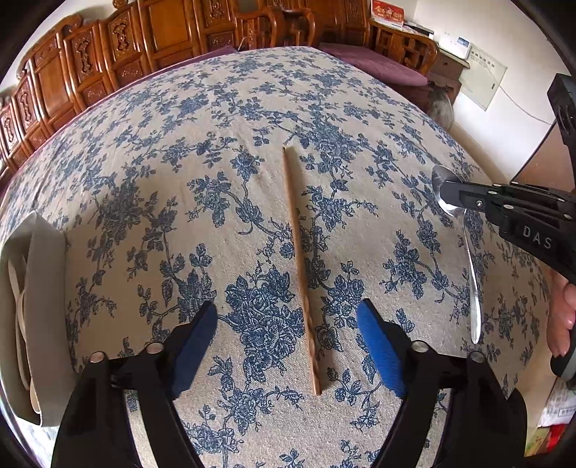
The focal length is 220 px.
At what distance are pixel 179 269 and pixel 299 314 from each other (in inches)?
3.60

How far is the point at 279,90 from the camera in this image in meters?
0.273

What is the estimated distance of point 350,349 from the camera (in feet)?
0.417

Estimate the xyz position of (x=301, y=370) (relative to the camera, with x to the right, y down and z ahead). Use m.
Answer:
(0.009, 0.078, 0.121)

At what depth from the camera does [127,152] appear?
0.211 m

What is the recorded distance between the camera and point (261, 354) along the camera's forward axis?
125 millimetres

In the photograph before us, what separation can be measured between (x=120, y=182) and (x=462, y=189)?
0.324m

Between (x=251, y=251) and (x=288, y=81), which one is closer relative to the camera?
(x=251, y=251)

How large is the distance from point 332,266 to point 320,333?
0.156 ft

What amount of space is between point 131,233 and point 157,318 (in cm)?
8.3

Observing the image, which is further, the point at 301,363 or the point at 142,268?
the point at 142,268

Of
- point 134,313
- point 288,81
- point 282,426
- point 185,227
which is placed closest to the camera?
point 282,426

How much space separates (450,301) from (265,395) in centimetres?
15.6

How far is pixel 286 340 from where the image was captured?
0.425 feet

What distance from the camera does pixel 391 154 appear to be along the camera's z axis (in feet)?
0.700

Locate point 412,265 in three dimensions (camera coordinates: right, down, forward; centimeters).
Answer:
(9.8, 1.6, 15.4)

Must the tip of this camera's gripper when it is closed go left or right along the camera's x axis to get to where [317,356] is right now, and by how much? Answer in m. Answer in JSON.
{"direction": "right", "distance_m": 0.019}

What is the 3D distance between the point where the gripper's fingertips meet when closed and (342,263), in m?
0.051

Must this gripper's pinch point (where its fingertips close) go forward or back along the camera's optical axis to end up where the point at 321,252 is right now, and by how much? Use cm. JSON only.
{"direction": "forward", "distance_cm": 2.7}

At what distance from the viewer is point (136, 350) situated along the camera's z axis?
11.8 centimetres

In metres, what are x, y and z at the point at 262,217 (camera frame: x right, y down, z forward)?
(-0.019, -0.021, 0.169)

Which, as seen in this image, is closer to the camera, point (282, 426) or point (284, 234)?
point (282, 426)

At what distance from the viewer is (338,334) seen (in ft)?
0.432

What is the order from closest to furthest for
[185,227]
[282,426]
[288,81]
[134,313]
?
[282,426] → [134,313] → [185,227] → [288,81]

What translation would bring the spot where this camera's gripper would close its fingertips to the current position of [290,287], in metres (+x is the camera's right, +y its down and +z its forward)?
(0.002, -0.007, 0.015)

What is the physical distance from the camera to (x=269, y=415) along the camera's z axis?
10.6 cm

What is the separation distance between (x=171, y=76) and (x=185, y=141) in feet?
1.059
